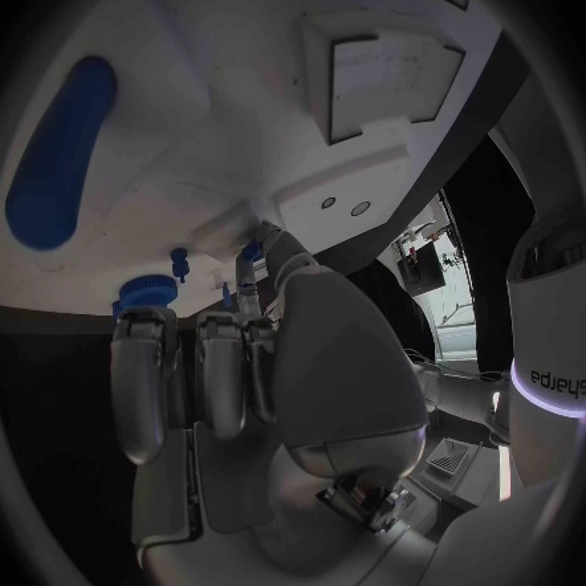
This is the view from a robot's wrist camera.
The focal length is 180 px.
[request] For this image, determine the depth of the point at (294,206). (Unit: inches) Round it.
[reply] 5
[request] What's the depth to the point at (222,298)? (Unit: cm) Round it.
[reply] 29
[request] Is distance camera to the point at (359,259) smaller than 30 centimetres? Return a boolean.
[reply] False
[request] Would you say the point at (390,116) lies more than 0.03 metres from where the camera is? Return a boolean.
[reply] True
